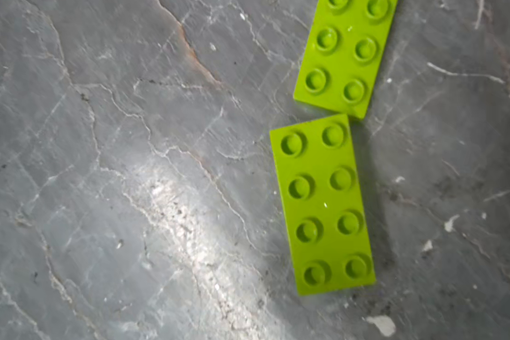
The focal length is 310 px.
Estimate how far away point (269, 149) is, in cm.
14.2
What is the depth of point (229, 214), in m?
0.14
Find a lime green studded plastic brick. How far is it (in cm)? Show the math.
Location: (313, 153)
Edge pixels: (308, 122), (337, 289)
Span in pixels = √((337 - 308)² + (289 - 122)²) = 169 px
Real span ≈ 6.2 cm
Distance from the camera = focal length · real span / span in pixels = 310 · 6.2 / 169 = 11.4 cm
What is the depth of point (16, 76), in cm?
15.5
